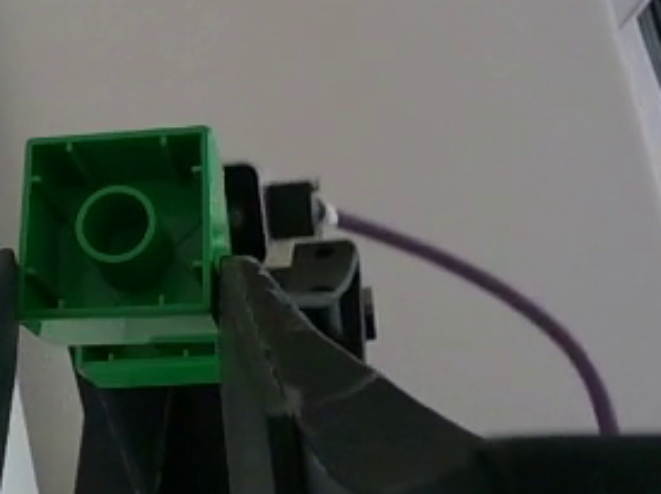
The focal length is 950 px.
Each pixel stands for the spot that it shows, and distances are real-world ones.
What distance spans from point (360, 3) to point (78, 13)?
0.805ft

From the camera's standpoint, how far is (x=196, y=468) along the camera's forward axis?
10.84 inches

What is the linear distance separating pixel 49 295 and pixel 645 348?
28.07 inches

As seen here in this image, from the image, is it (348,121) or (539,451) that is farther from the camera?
(348,121)

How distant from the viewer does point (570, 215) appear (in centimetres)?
79.9

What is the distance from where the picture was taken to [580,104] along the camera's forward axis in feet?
2.621

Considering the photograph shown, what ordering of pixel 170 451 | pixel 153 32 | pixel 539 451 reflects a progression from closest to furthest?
1. pixel 539 451
2. pixel 170 451
3. pixel 153 32

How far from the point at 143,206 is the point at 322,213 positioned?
22.8cm

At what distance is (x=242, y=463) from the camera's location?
117 mm

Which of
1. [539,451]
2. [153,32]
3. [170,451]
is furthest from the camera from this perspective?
[153,32]

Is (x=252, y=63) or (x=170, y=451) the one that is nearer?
(x=170, y=451)

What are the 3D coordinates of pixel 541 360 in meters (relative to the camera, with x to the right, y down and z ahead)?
(0.163, 0.088, 0.798)

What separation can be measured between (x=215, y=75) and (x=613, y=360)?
1.291 feet

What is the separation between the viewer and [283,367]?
0.098 m

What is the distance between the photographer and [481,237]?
2.617 feet

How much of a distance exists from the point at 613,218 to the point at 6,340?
72.5cm

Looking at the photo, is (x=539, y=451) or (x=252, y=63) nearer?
(x=539, y=451)

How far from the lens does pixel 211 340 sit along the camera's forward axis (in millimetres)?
159

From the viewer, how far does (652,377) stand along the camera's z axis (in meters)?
0.798

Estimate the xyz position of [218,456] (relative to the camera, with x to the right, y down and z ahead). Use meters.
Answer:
(-0.033, 0.061, 0.277)

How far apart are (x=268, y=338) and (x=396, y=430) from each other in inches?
1.12

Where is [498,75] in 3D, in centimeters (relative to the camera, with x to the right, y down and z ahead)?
(13.5, -14.2, 79.8)

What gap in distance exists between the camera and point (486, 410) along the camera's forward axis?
0.797 meters
